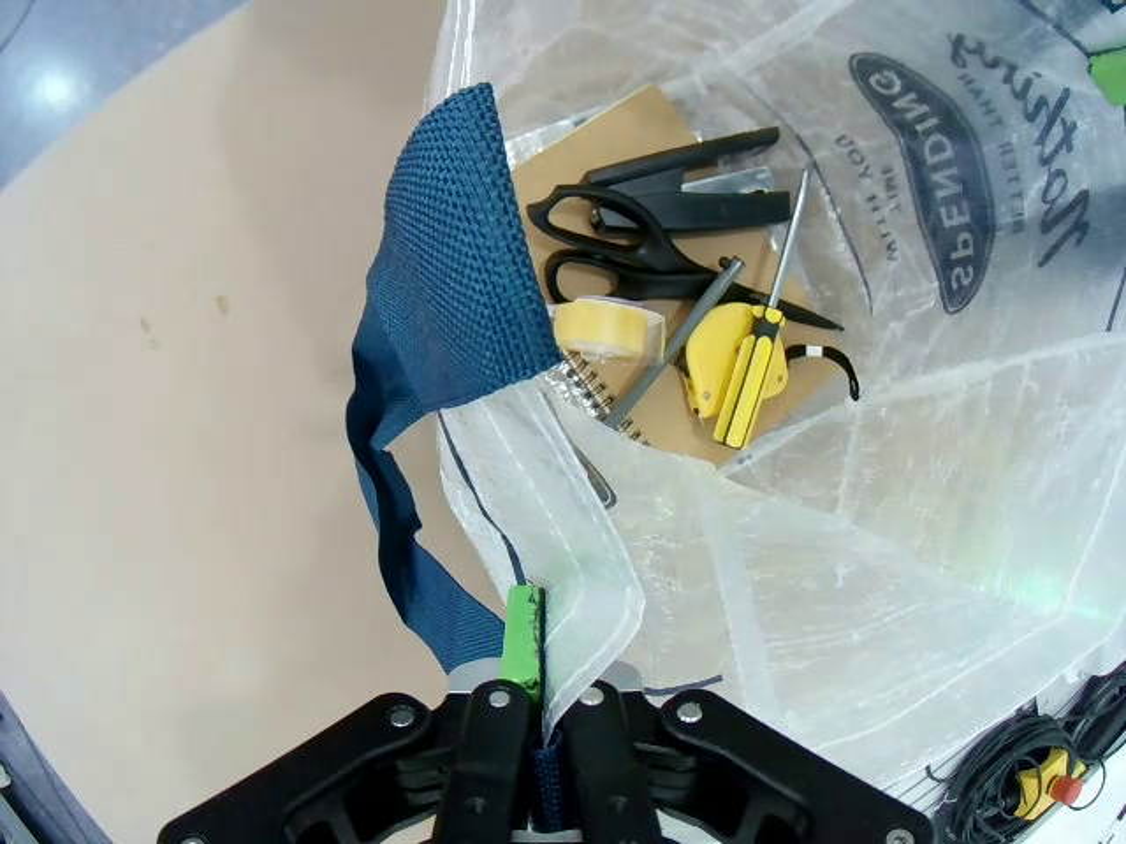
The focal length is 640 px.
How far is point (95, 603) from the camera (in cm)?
35.3
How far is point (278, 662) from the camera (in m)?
0.372
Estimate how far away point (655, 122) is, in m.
0.344
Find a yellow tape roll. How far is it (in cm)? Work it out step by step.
Position in the image: (600, 329)
Edge pixels: (608, 299), (608, 357)
Size in the image = 357 - 299 = 58 px
Actual size: about 3.3 cm
Distance = focal length * actual size / size in the image = 640 * 3.3 / 58 = 36.4 cm
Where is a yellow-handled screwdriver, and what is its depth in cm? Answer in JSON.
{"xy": [760, 373], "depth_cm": 35.5}
